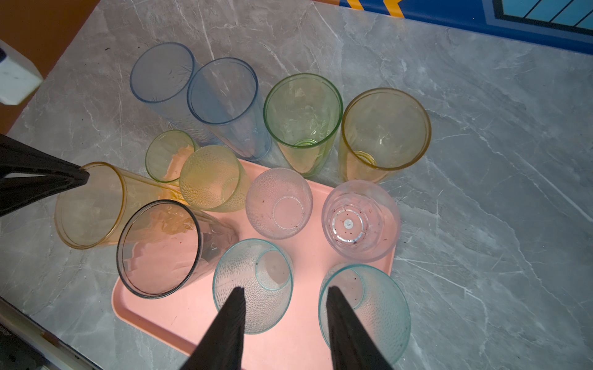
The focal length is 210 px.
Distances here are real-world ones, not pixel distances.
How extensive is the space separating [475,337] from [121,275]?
41.3cm

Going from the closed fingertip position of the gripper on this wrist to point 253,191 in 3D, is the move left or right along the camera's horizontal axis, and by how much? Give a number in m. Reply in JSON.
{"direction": "left", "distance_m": 0.042}

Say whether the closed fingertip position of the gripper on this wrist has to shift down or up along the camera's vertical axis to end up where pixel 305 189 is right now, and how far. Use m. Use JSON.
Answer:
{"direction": "up", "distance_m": 0.041}

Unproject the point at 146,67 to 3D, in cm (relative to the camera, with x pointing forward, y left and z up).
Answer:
(26.9, 18.6, 13.7)

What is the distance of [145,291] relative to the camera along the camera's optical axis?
18.6 centimetres

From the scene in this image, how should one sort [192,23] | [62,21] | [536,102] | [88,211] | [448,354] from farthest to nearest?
1. [62,21]
2. [192,23]
3. [536,102]
4. [448,354]
5. [88,211]

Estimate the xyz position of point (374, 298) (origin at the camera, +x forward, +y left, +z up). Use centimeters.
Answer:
(18.9, -7.7, -10.0)

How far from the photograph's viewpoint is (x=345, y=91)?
0.376 m

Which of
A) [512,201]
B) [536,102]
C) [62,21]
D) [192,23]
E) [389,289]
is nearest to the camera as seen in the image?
[389,289]

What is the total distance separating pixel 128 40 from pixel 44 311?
51.2cm

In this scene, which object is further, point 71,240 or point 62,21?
point 62,21

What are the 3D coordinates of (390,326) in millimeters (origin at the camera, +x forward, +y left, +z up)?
(183, -89, -120)

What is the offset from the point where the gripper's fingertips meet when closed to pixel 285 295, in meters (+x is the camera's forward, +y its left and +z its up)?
(0.099, 0.005, -0.050)

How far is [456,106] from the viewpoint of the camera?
0.346 meters

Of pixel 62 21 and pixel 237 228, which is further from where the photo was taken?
pixel 62 21

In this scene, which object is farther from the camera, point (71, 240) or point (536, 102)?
point (536, 102)

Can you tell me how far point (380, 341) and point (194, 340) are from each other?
0.853 feet

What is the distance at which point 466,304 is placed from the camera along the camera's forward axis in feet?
0.906

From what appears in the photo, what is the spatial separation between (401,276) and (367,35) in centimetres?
40.2

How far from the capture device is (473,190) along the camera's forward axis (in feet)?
1.018

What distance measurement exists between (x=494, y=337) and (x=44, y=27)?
1004 millimetres

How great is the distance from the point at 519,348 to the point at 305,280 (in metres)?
0.273

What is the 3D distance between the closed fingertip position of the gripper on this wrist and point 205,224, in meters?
0.141

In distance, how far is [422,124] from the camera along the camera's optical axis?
0.667 feet

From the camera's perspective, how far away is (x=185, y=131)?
31.4 centimetres

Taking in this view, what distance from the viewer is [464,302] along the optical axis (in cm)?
27.7

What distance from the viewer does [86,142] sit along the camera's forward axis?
409mm
